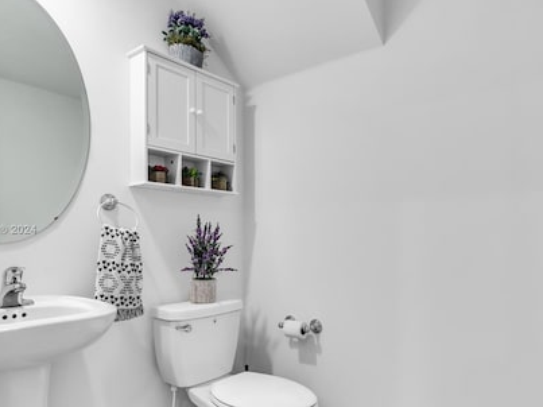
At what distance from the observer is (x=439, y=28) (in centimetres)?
175

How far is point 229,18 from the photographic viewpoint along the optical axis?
2172 mm

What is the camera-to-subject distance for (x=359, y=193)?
1948mm

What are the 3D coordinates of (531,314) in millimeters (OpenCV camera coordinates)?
(976, 417, 1441)

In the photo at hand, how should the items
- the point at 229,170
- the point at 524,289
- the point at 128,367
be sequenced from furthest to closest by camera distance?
the point at 229,170
the point at 128,367
the point at 524,289

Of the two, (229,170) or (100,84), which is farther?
(229,170)

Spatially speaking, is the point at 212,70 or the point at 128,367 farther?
the point at 212,70

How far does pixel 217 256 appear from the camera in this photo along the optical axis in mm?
2133

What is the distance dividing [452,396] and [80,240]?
5.48ft

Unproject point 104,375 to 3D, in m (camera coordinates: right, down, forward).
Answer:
(-0.71, 0.74, 1.75)

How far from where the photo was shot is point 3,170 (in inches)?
61.1

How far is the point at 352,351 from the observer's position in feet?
6.26

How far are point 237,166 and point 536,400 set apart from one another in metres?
1.77

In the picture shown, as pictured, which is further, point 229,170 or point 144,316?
point 229,170

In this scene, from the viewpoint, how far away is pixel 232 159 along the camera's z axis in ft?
7.25

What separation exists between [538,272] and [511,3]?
1040 mm

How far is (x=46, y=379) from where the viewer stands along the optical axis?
1.37 m

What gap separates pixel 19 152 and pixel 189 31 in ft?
3.12

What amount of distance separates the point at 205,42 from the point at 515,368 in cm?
215

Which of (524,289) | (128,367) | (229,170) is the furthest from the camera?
(229,170)

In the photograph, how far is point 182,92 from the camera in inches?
78.4

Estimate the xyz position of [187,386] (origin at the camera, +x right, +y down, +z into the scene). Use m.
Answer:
(-0.38, 0.83, 1.82)

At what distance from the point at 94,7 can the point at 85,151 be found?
2.09 ft
